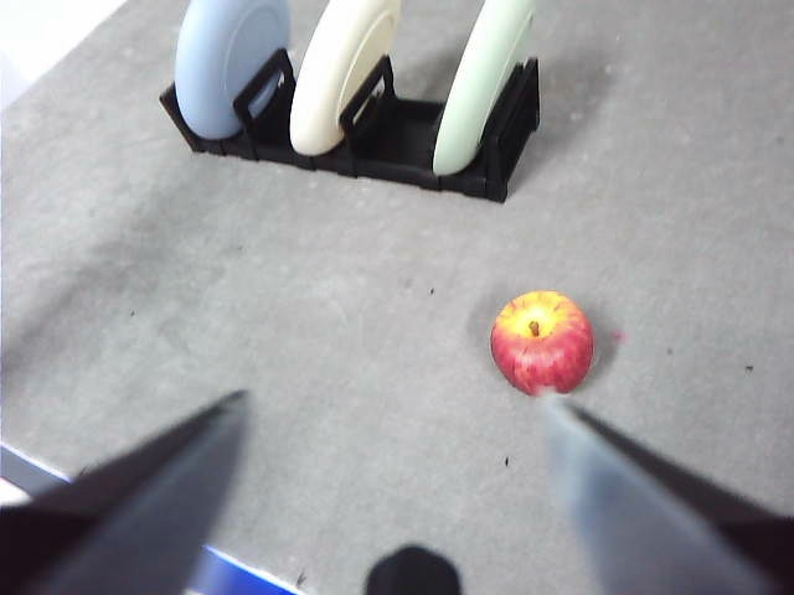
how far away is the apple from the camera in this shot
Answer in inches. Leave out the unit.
15.2
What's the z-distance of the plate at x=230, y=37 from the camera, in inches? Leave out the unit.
21.2
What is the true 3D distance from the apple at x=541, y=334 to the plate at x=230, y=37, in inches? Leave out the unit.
16.1
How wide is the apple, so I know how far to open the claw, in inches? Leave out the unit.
2.6
